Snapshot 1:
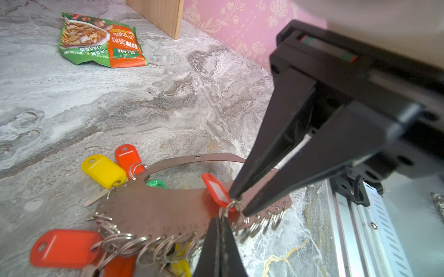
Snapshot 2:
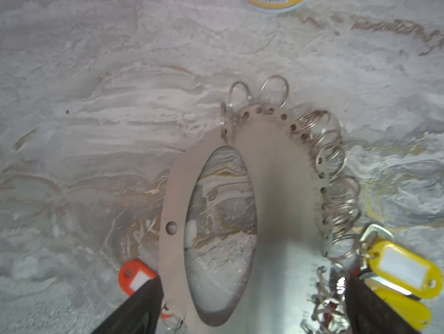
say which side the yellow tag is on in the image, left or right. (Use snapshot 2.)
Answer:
right
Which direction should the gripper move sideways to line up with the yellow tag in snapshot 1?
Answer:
left
